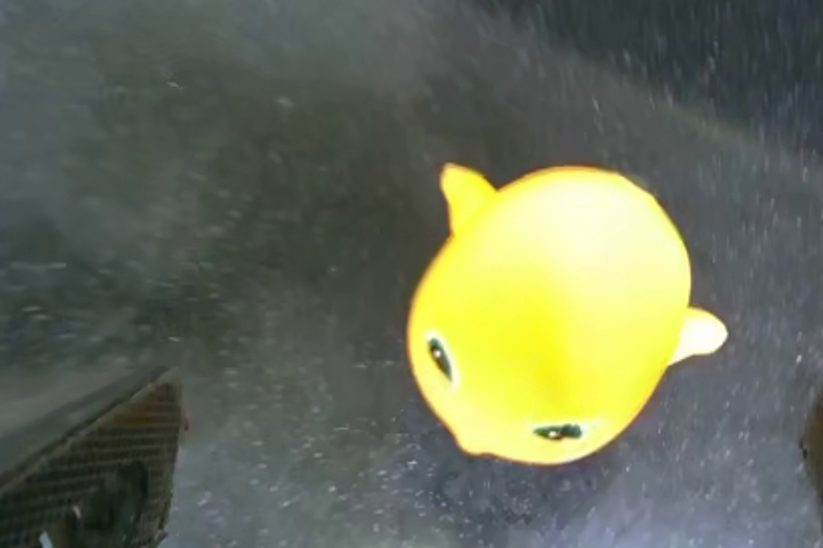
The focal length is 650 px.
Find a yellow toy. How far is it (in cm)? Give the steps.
Location: (555, 324)
Opposite edges: (565, 461), (569, 168)
Size in pixels = √((569 − 565)² + (461 − 168)²) = 293 px
Real size ≈ 6.2 cm
Depth = focal length × real size / size in pixels = 650 × 6.2 / 293 = 13.8 cm
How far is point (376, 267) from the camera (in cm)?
27.4
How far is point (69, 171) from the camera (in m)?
0.29
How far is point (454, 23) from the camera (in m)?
0.30
